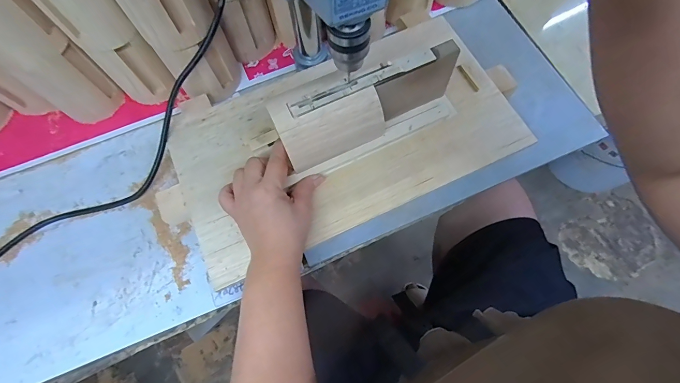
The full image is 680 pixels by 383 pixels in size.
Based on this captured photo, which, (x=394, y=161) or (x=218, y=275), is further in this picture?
(x=394, y=161)

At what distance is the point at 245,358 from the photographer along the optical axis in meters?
0.267

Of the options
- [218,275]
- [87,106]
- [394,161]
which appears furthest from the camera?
[87,106]

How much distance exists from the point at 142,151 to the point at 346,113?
293 mm

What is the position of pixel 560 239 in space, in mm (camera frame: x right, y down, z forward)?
(705, 155, 1074)

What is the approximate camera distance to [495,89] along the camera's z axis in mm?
410

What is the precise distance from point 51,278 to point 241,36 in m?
0.364

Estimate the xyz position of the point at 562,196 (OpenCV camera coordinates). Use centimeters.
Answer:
(73.4, 1.6, 110.8)

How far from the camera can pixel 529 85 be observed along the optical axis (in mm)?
449

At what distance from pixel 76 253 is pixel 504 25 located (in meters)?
0.632

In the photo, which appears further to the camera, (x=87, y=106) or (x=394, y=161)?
(x=87, y=106)

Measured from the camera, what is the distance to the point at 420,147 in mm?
385

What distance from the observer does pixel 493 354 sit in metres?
0.224

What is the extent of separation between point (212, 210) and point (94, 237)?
0.505 ft

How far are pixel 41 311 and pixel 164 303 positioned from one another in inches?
5.49

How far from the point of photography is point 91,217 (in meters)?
0.407

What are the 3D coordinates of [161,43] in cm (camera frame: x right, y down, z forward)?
(-19.1, -15.7, 35.8)

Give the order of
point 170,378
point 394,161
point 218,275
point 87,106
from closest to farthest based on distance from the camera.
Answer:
point 218,275, point 394,161, point 87,106, point 170,378

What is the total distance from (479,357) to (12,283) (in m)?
0.495

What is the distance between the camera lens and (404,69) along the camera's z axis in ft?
1.045

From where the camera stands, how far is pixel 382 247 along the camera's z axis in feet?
3.550

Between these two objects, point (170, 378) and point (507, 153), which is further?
point (170, 378)

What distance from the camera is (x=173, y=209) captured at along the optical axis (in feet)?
1.244
